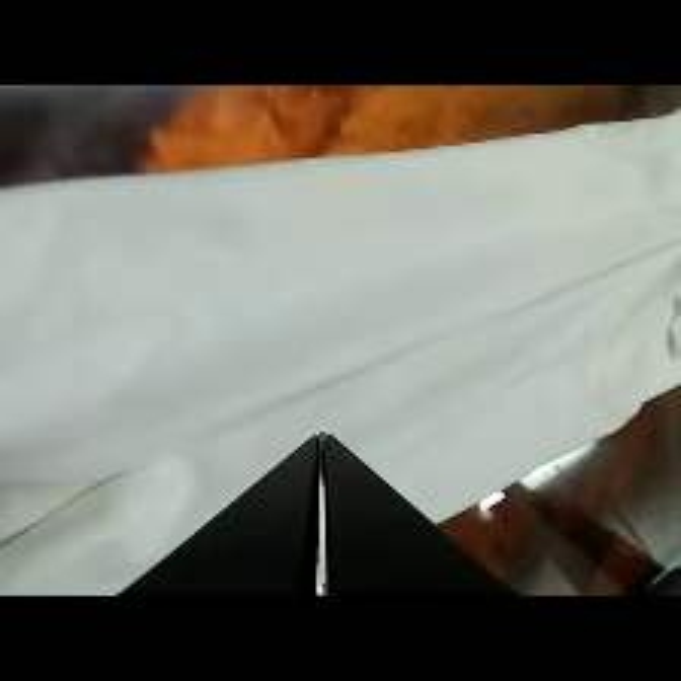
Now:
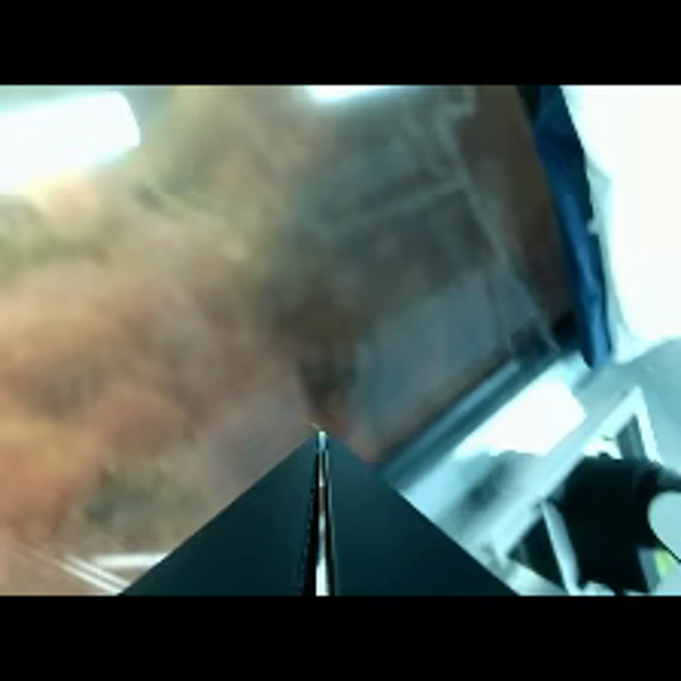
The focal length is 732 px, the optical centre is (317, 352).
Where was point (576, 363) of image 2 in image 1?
out of view
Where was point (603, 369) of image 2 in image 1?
out of view
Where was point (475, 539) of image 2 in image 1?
out of view
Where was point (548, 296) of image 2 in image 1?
out of view
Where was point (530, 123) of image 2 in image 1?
out of view
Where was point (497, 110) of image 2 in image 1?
out of view
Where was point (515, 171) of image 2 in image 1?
out of view
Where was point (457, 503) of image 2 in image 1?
out of view
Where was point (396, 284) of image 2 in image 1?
out of view
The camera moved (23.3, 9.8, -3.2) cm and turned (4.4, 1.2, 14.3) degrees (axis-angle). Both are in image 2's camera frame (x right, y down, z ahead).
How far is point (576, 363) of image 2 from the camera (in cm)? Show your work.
In image 1: out of view, so can't triangulate
Depth ≈ 79.4 cm
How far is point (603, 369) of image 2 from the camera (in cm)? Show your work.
In image 1: out of view, so can't triangulate
Depth ≈ 83.3 cm
